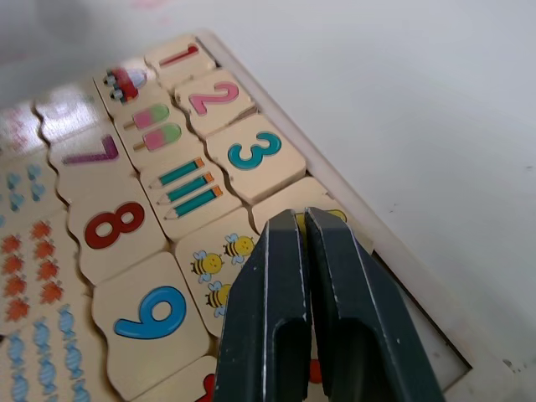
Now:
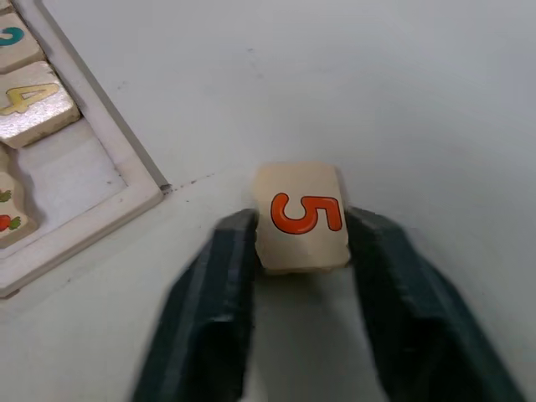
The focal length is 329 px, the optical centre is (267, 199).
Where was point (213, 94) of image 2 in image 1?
[520, 236]
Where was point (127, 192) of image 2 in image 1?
[472, 375]
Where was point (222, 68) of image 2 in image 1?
[517, 200]
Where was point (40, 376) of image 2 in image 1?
out of view
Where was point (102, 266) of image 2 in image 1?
out of view
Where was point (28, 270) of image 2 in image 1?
out of view
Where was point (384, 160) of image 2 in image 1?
out of view
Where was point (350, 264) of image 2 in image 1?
out of view
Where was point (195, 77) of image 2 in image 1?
[489, 210]
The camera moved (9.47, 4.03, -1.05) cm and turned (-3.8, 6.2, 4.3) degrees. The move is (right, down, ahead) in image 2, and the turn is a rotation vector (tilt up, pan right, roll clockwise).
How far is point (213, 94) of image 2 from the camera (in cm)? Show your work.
Match in image 1: (520, 236)
Lens distortion: small
With the camera's turn undone = (520, 236) rotated by (3.8, -6.2, -4.3) degrees = (468, 196)
Shift in x = 468 - 213 = 255 px
Pixels from centre = 468 - 267 = 201 px
Depth = (focal length * move right - pixels from centre * move ahead) / shift = (329 * 9.47 - 201 * (-1.05)) / 255 = (3115.63 - (-211.05)) / 255 = 3326.68 / 255 = 13.0 cm
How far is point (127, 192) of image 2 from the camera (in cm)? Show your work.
Match in image 1: (472, 375)
Lens distortion: small
With the camera's turn undone = (472, 375) rotated by (3.8, -6.2, -4.3) degrees = (431, 326)
Shift in x = 431 - 127 = 304 px
Pixels from centre = 431 - 267 = 164 px
Depth = (focal length * move right - pixels from centre * move ahead) / shift = (329 * 9.47 - 164 * (-1.05)) / 304 = (3115.63 - (-172.2)) / 304 = 3287.83 / 304 = 10.8 cm
